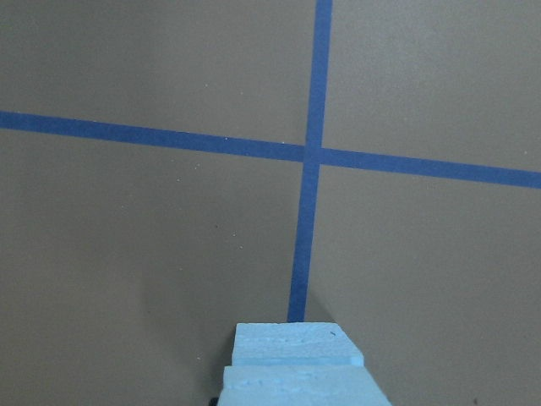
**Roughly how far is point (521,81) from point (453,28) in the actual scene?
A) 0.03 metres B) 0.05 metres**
B) 0.05 metres

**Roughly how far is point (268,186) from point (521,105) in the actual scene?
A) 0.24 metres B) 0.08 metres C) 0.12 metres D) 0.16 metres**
D) 0.16 metres

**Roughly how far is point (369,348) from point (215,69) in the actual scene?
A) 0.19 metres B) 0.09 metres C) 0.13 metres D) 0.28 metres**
A) 0.19 metres

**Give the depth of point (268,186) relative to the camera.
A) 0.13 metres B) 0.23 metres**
B) 0.23 metres

